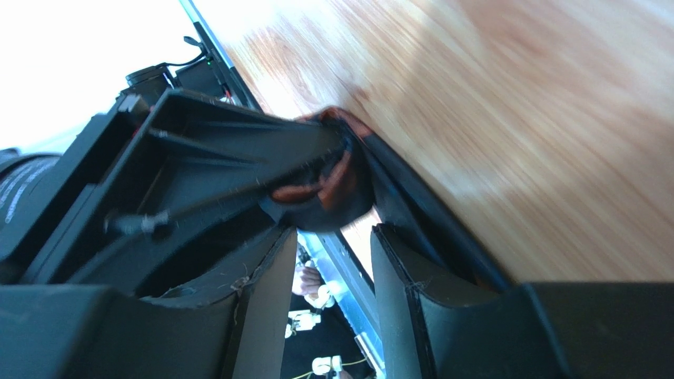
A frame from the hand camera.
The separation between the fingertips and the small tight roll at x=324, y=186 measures 1 inch.
